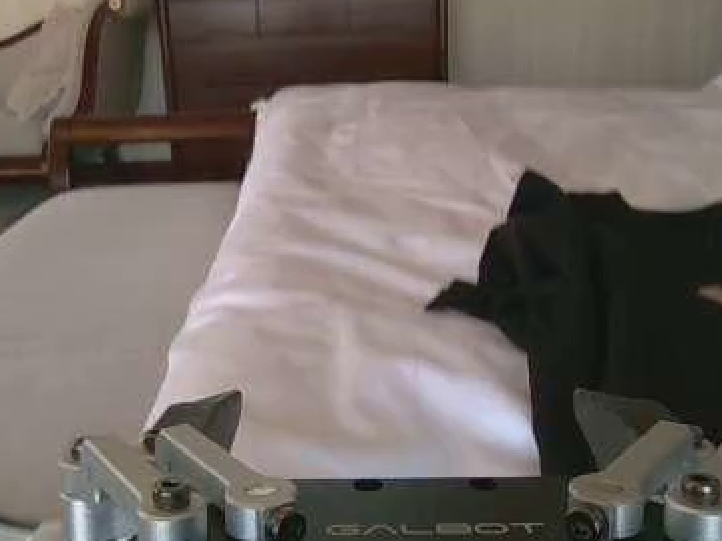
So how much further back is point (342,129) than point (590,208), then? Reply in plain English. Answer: 0.59 meters behind.
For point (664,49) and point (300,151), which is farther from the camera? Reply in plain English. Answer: The farther one is point (664,49).
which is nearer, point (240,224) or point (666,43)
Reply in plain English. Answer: Looks like point (240,224).
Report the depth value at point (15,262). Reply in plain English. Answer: 1.23 meters.
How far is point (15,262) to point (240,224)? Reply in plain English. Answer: About 0.57 meters apart.
